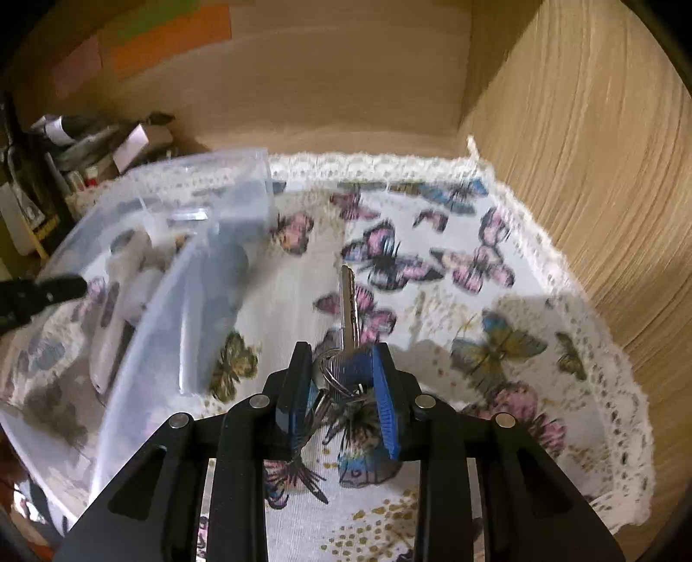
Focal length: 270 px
Input: need distance the bin at <143, 329> to the spot at pixel <144, 214>
A rough figure will do.
Output: 11 in.
Input: Tell me the distance from the camera to the bin at <143, 329>. A rough figure will do.
Output: 3 in.
Input: Now find how far the spot at pixel <126, 170> is from the spot at pixel <270, 210>. A rough figure will do.
Output: 11 in.
Input: For this image, determine the depth of the spot at pixel <357, 461>. A rough figure will do.
Output: 5 in.
Input: Which one is closer up, the spot at pixel <126, 170> or the spot at pixel <270, 210>?
Output: The spot at pixel <270, 210>.
Input: How far back from the lens is the spot at pixel <296, 167>? A rough figure will do.
Output: 11 in.
Input: Depth check: is the spot at pixel <372, 276> in front of the spot at pixel <144, 214> from the camera's point of view?
Output: Yes.
Input: What is the direct line distance between the spot at pixel <296, 167> and the spot at pixel <372, 276>? A rough figure will do.
Output: 7 in.
